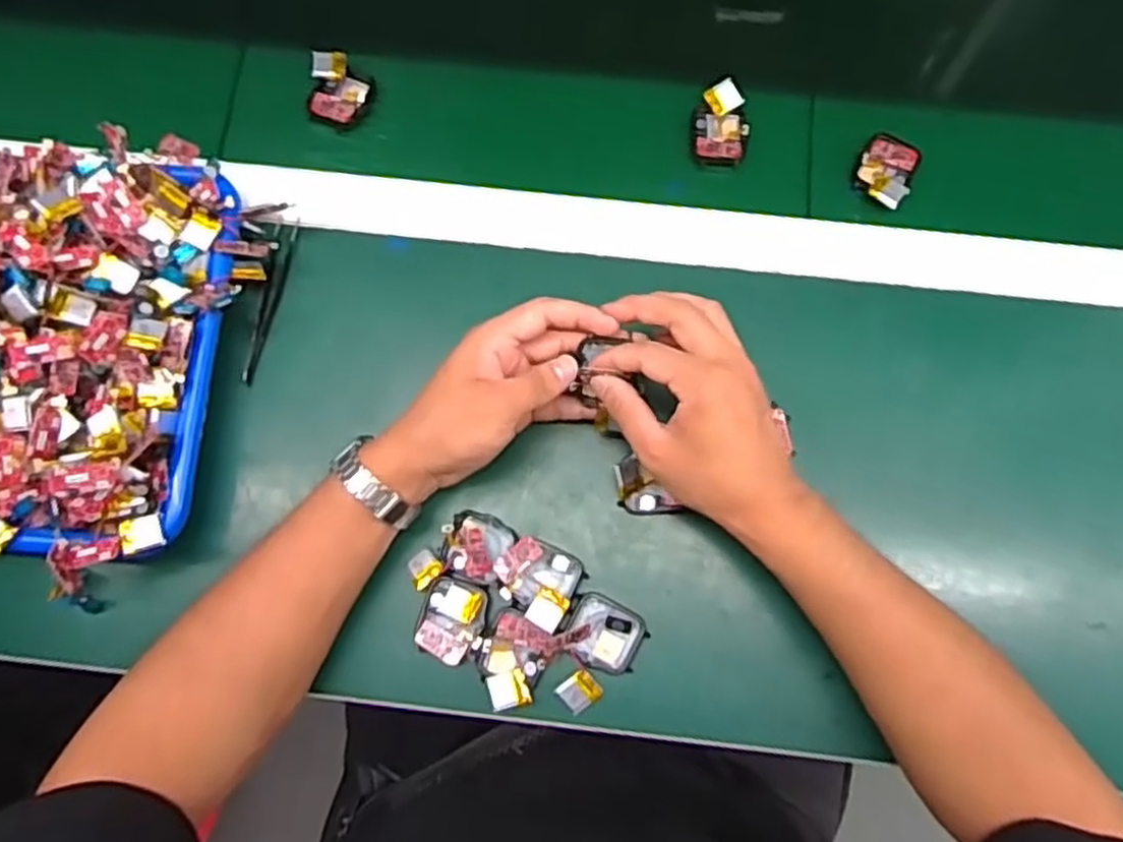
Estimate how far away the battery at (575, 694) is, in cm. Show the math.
Endpoints: (564, 704), (594, 677)
Actual size ≈ 2.4 cm
Size in the image = sqrt((594 - 564)^2 + (704 - 677)^2) = 40 px
Focal length ≈ 770 px
Distance = focal length * actual size / size in the image = 770 * 2.4 / 40 = 46.2 cm
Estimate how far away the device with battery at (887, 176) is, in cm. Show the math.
Endpoints: (898, 138), (873, 201)
Actual size ≈ 4.6 cm
Size in the image = sqrt((898 - 873)^2 + (201 - 138)^2) = 68 px
Distance = focal length * actual size / size in the image = 770 * 4.6 / 68 = 52.1 cm
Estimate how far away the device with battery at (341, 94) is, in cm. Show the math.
Endpoints: (340, 50), (340, 128)
Actual size ≈ 5.5 cm
Size in the image = 128 - 50 = 78 px
Distance = focal length * actual size / size in the image = 770 * 5.5 / 78 = 54.3 cm
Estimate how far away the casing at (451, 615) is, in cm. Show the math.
Endpoints: (466, 581), (438, 660)
Actual size ≈ 5.0 cm
Size in the image = sqrt((466 - 438)^2 + (660 - 581)^2) = 84 px
Distance = focal length * actual size / size in the image = 770 * 5.0 / 84 = 45.8 cm
